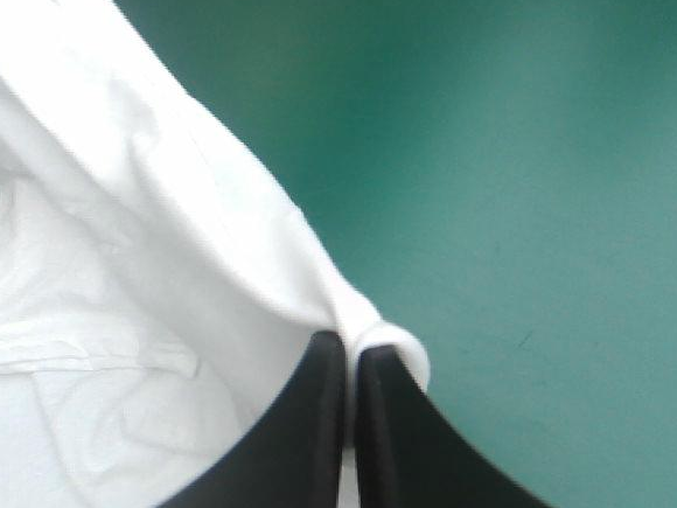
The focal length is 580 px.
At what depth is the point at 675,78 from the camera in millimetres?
386

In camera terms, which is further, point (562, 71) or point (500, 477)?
point (562, 71)

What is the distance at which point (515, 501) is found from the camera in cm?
6.6

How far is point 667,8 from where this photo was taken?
0.406 metres

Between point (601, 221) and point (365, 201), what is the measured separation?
0.147 metres

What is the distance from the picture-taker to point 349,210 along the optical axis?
379mm

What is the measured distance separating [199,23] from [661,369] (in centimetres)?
39.6

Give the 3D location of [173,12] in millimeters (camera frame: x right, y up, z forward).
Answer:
(-130, 190, 449)

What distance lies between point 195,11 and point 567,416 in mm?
389

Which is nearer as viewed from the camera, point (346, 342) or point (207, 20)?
point (346, 342)

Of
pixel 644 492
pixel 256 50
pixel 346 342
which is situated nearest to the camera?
pixel 346 342

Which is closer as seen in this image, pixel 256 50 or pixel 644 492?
pixel 644 492

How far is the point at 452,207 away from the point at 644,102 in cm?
15.0

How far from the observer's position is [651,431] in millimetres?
316

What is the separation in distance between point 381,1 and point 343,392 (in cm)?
40.1

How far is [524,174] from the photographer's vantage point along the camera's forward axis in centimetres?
37.2

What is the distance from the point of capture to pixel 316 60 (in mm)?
425

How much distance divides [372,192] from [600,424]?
0.620 feet

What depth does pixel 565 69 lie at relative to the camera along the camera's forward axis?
1.300ft

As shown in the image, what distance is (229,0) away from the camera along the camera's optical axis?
0.450 m

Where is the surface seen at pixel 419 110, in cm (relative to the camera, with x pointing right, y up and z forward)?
(5.7, 10.0, 39.8)

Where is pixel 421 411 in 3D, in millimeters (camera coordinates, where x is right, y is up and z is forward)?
(13, -24, 88)

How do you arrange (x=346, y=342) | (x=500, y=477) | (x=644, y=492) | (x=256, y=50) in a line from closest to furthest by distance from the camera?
(x=500, y=477) → (x=346, y=342) → (x=644, y=492) → (x=256, y=50)
